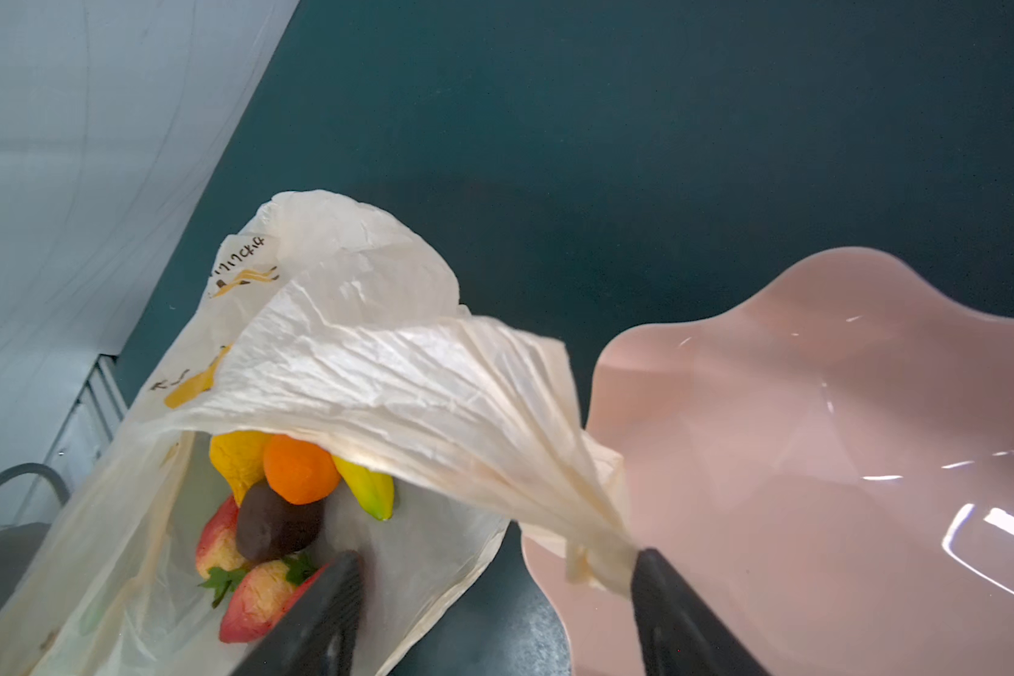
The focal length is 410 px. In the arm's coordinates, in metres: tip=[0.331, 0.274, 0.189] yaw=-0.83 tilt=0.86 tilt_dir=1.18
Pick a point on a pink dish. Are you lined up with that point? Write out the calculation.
Pink dish: at (841, 431)
Where the gripper would land if it went straight down: (607, 522)
Gap right in the picture ≈ 0.114 m
Gap up in the picture ≈ 0.045 m
Picture right, in the arm's axes = (cos(yaw), sin(yaw)) = (cos(-0.83), sin(-0.83)) = (0.675, -0.738)
Picture up, in the arm's axes = (-sin(yaw), cos(yaw)) = (0.738, 0.675)
Move = gap right * picture right + gap up * picture up = 0.114 * (0.675, -0.738) + 0.045 * (0.738, 0.675) = (0.110, -0.054) m
New position = tip + move = (0.331, 0.274) + (0.110, -0.054) = (0.441, 0.220) m
Distance to move = sqrt(0.110^2 + (-0.054)^2) = 0.123 m
Lined up (within 0.02 m)? 0.123 >= 0.02, so no
